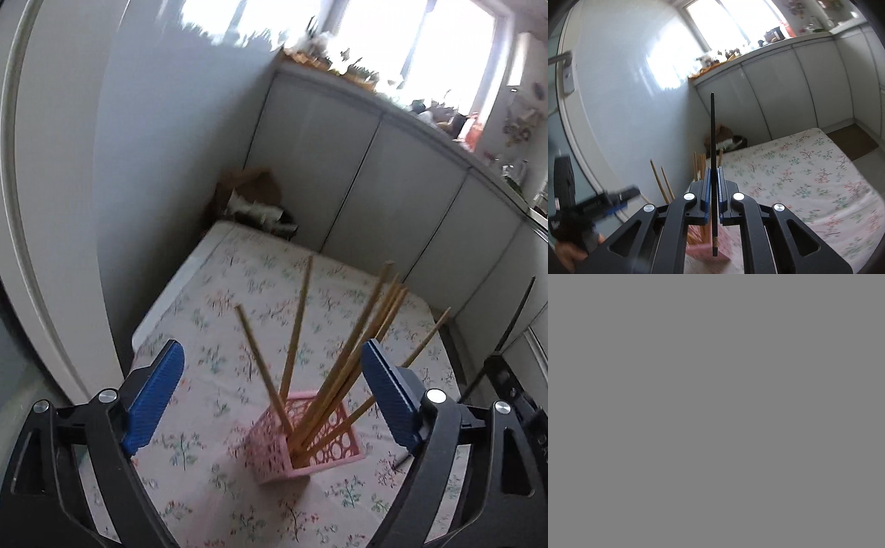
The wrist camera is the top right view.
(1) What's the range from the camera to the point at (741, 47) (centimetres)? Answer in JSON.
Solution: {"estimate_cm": 117.5}
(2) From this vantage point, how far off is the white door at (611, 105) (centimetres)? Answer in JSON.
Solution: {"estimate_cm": 38.9}
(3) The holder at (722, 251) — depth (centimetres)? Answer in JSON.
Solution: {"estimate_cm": 17.5}
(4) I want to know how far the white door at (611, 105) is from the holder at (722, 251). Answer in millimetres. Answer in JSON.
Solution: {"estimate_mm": 589}
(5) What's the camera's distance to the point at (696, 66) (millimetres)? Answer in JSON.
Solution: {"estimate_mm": 1097}
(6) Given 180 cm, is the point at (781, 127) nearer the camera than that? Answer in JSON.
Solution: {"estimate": true}
